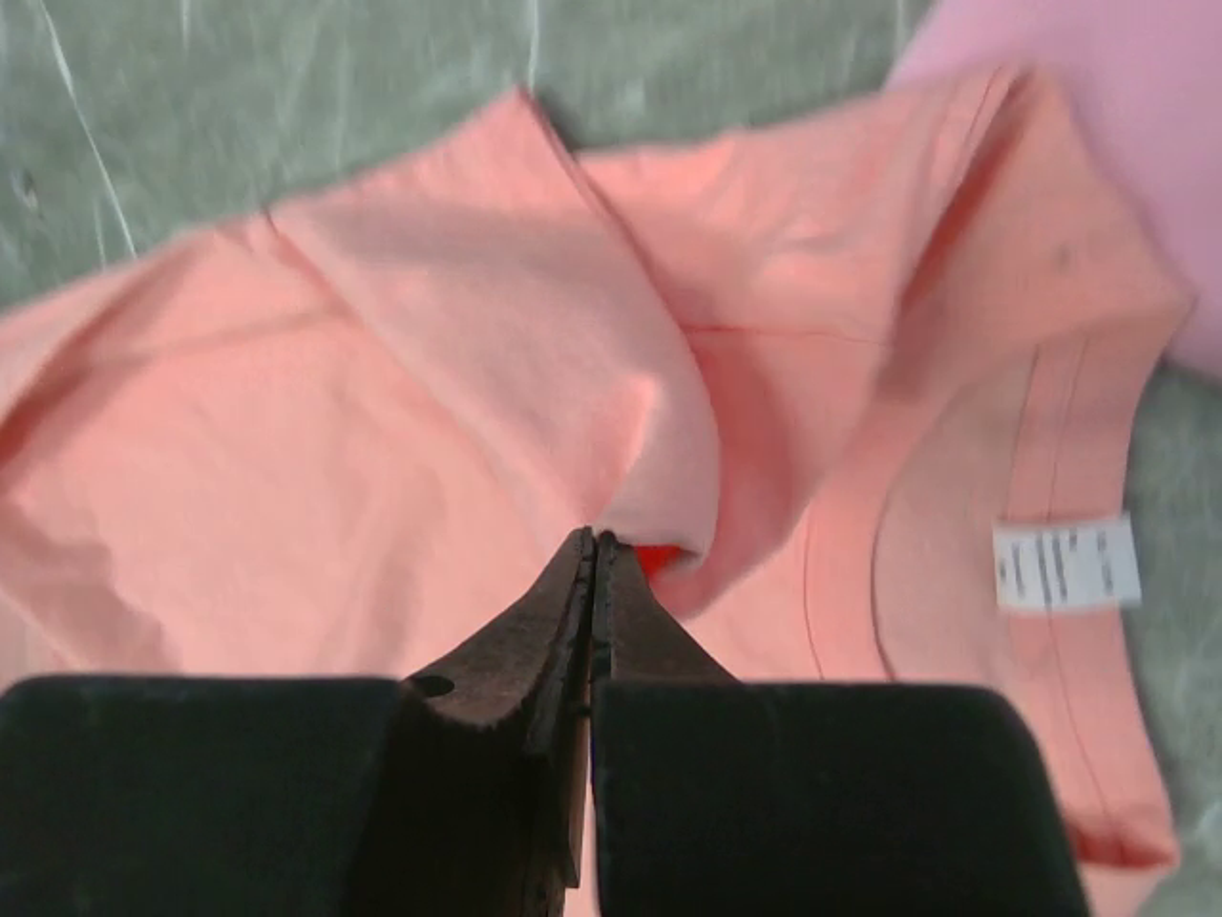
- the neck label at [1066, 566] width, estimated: 2.5 cm
